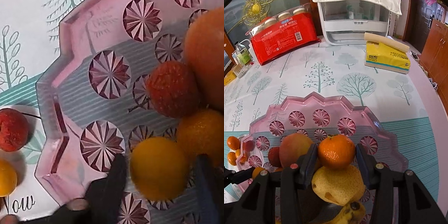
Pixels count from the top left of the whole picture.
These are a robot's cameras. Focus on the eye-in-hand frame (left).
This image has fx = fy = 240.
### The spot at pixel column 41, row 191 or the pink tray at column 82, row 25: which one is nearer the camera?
The pink tray at column 82, row 25

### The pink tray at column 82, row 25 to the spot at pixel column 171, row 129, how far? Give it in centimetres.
8.9cm

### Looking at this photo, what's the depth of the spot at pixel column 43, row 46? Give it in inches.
8.2in

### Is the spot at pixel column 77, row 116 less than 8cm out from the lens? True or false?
False

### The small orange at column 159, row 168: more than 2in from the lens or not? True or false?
True

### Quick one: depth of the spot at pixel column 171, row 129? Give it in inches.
6.2in

